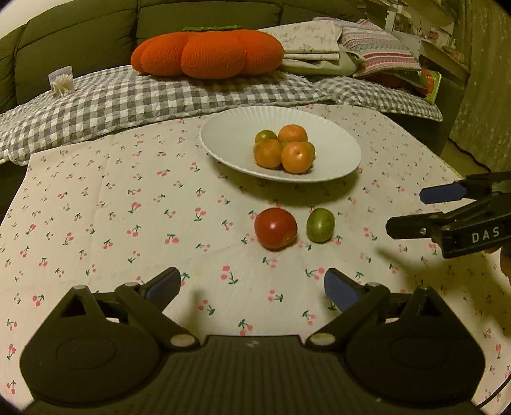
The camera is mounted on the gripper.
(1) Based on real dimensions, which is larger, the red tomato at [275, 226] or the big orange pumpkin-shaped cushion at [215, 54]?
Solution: big orange pumpkin-shaped cushion
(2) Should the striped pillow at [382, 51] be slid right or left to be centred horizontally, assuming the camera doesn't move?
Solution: left
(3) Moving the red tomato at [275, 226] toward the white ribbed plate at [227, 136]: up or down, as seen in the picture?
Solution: up
